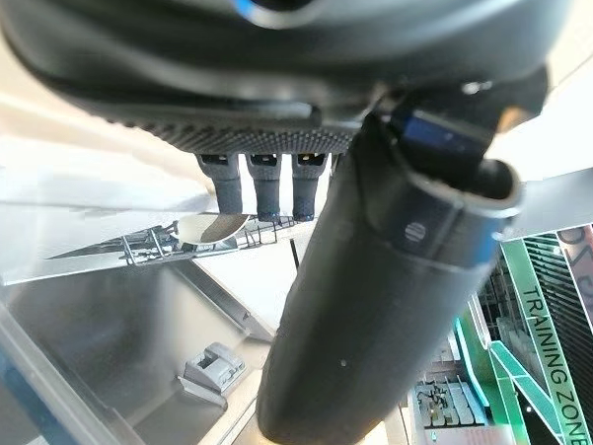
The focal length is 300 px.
(1) If I'm looking through this camera, how far away is the spot at pixel (279, 426), in cm?
Solution: 8.1 cm.
(2) the spot at pixel (417, 71) or the spot at pixel (126, 187) nearer to camera
Solution: The spot at pixel (417, 71).
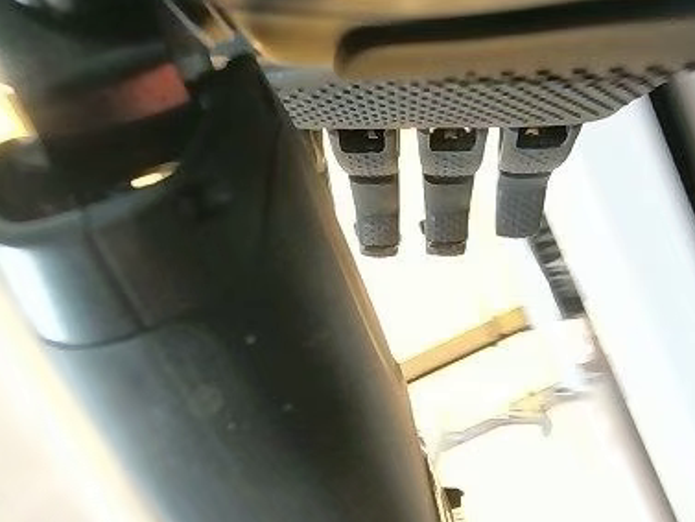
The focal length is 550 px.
(3) If I'm looking through this camera, how far away is the spot at pixel (236, 511), in cm?
Solution: 6.8 cm.
(4) the spot at pixel (260, 403) or the spot at pixel (605, 130) nearer to camera
Solution: The spot at pixel (260, 403).
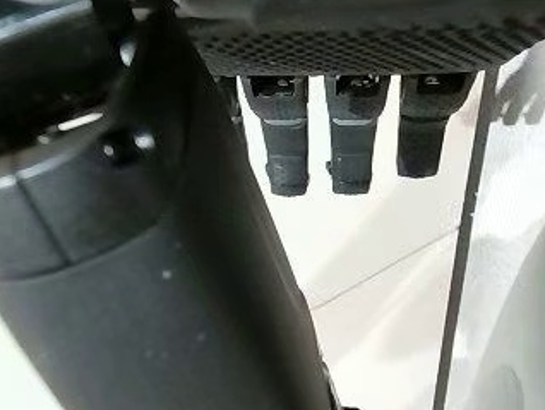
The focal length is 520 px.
(5) If I'm looking through this camera, how far away is the spot at pixel (405, 150), in cm?
Solution: 18.7 cm.
(6) the spot at pixel (369, 347) or the spot at pixel (69, 388) nearer to camera
Solution: The spot at pixel (69, 388).
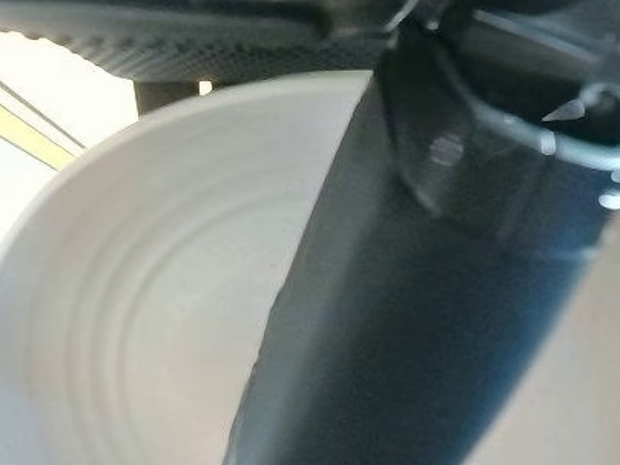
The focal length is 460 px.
(7) If I'm looking through this camera, how far away is the spot at pixel (366, 40), in cm?
Solution: 6.3 cm.
(8) the spot at pixel (309, 224) or the spot at pixel (290, 120) nearer to camera
Solution: The spot at pixel (309, 224).
